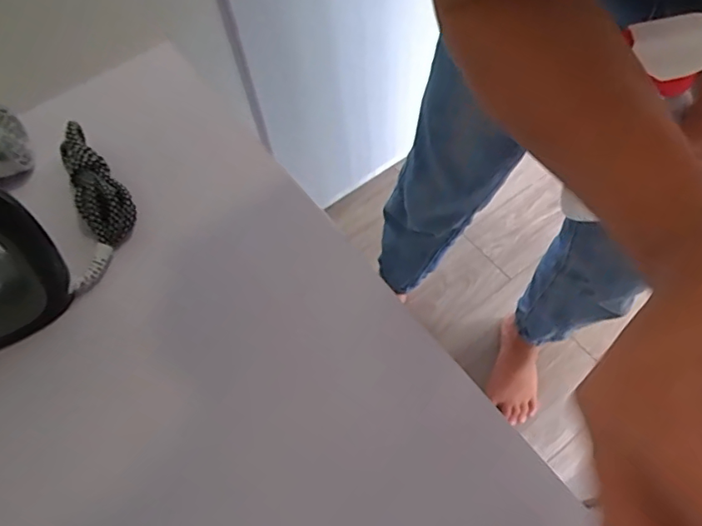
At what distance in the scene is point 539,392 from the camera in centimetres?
100.1

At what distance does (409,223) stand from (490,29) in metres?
0.50

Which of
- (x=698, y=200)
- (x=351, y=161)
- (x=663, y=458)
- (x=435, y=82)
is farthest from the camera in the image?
(x=351, y=161)

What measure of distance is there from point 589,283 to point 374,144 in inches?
21.28

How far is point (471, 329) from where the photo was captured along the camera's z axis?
104.2 centimetres

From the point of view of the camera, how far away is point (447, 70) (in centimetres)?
57.6

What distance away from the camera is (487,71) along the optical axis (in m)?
0.28

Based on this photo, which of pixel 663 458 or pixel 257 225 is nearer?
pixel 663 458

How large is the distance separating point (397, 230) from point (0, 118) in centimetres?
52.4

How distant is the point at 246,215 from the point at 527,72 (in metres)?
0.41

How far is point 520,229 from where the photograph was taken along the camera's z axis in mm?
1165

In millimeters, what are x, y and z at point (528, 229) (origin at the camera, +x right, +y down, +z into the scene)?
(404, -77, 1160)

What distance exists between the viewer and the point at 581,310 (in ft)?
2.56

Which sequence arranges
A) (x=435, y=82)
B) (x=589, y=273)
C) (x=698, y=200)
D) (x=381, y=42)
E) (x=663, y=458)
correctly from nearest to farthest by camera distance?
(x=663, y=458), (x=698, y=200), (x=435, y=82), (x=589, y=273), (x=381, y=42)

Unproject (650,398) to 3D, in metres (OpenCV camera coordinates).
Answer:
(0.090, 0.041, 0.153)

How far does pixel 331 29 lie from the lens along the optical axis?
31.64 inches

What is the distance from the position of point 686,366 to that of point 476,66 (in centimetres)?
18.9

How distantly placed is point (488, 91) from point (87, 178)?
368 mm

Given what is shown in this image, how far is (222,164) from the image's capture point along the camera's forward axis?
0.62m

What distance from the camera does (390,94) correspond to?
100.9 centimetres

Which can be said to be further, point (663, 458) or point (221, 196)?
point (221, 196)

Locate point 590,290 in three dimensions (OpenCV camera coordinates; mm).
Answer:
(348, 41, 740)

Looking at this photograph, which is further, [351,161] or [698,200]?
[351,161]
